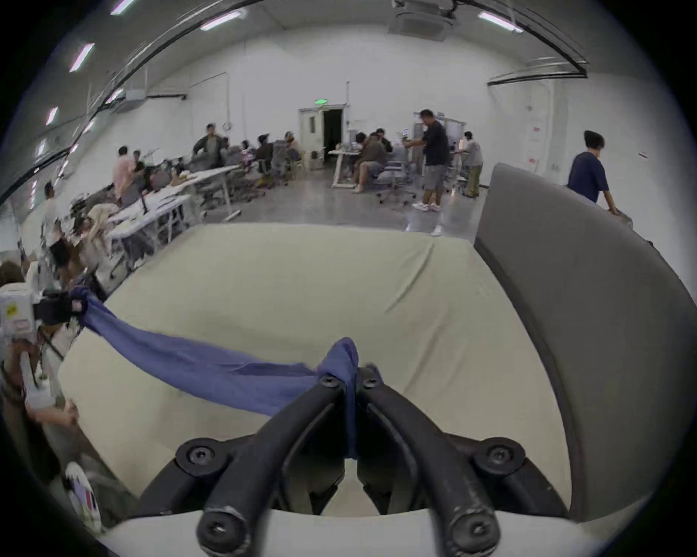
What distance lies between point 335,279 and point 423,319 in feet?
1.162

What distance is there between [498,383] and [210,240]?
59.42 inches

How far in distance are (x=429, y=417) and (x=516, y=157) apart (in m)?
8.473

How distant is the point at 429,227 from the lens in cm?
255.5

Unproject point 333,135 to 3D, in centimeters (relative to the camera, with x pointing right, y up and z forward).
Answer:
(-48.6, 449.6, 558.2)

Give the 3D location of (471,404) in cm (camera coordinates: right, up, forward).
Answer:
(30.9, -31.6, 40.6)

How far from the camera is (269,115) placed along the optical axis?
5.101m

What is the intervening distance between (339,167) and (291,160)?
148.6 centimetres

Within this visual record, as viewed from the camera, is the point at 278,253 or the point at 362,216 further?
the point at 362,216

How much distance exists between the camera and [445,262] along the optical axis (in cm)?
93.1

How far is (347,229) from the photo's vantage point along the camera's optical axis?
3.898 ft

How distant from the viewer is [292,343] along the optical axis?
22.18 inches

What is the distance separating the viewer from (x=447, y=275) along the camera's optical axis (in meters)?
0.844

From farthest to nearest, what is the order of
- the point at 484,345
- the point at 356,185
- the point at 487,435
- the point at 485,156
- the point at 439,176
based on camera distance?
the point at 485,156 → the point at 356,185 → the point at 439,176 → the point at 484,345 → the point at 487,435

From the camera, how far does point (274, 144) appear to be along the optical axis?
3.598 metres

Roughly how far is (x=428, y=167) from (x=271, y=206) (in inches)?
97.72

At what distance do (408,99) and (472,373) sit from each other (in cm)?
707.9

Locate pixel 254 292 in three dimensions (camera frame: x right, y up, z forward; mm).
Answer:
(-350, -53, 730)

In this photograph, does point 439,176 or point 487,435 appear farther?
point 439,176

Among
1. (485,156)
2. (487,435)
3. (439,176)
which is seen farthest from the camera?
(485,156)

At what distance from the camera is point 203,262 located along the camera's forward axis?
895 millimetres

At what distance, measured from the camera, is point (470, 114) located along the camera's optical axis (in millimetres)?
4479

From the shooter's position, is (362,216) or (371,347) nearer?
(371,347)
